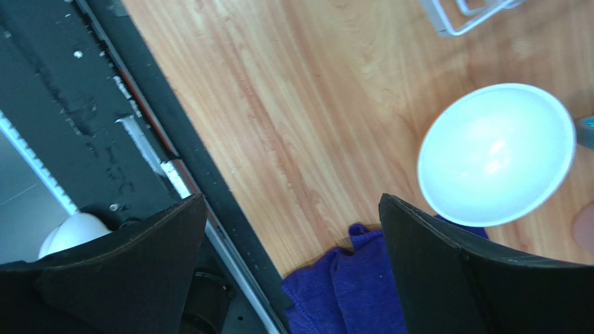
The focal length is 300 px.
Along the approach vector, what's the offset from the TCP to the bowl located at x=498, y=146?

The bowl located at x=498, y=146 is 0.104 m ahead.

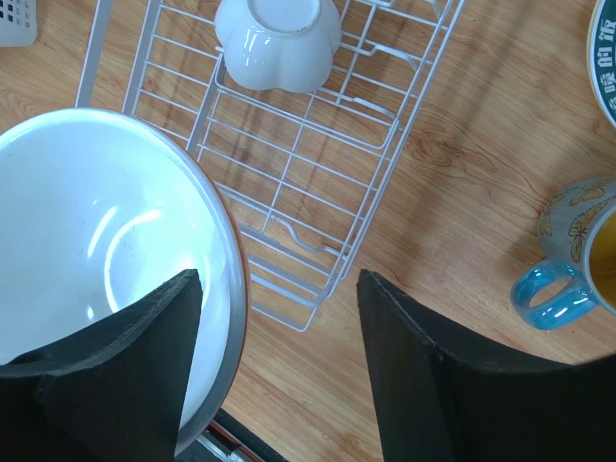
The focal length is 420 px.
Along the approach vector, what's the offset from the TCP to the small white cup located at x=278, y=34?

The small white cup located at x=278, y=34 is 0.199 m ahead.

